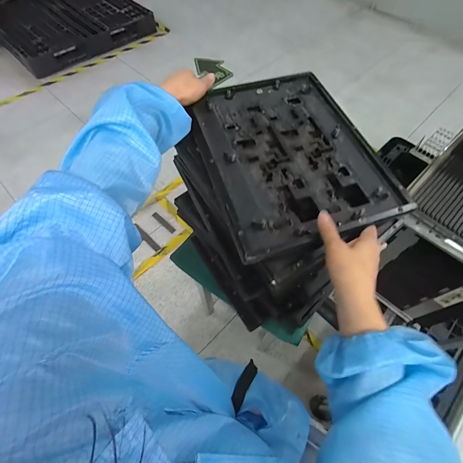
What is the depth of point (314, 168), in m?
0.439
